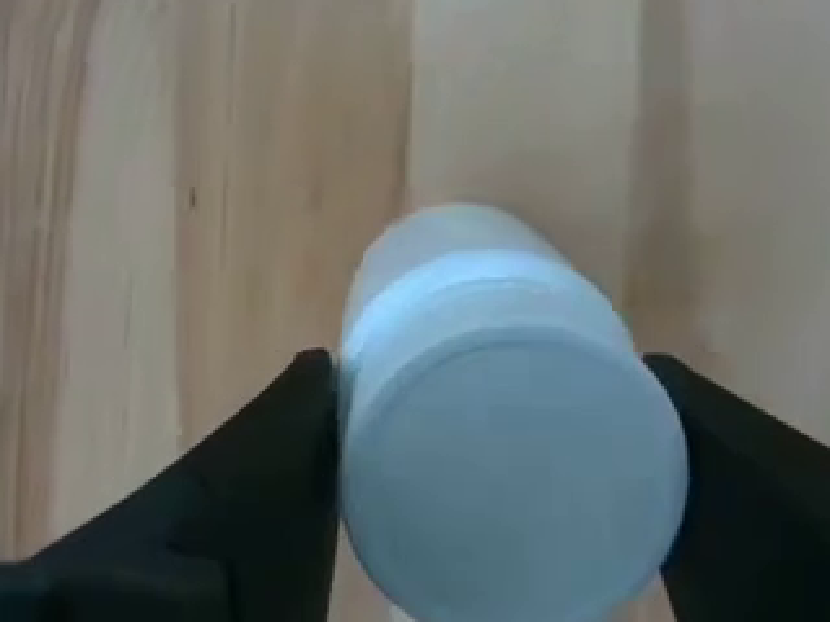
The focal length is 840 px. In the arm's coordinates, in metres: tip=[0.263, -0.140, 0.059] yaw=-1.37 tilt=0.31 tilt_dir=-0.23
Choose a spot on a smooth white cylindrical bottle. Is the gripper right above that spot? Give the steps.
Smooth white cylindrical bottle: pixel (507, 444)
Spot straight below the gripper: (489, 393)
Error right in the picture ~ -0.004 m
Error up in the picture ~ 0.001 m
Picture right, in the arm's axes = (cos(yaw), sin(yaw)) = (cos(-1.37), sin(-1.37)) = (0.199, -0.980)
Picture up, in the arm's axes = (-sin(yaw), cos(yaw)) = (0.980, 0.199)
Move = error right * picture right + error up * picture up = -0.004 * (0.199, -0.980) + 0.001 * (0.980, 0.199) = (0.000, 0.004) m
New position = tip + move = (0.263, -0.140) + (0.000, 0.004) = (0.263, -0.136) m
Distance to move = sqrt(0.000**2 + 0.004**2) = 0.004 m
Lined up (within 0.02 m)? 0.004 < 0.02, so yes
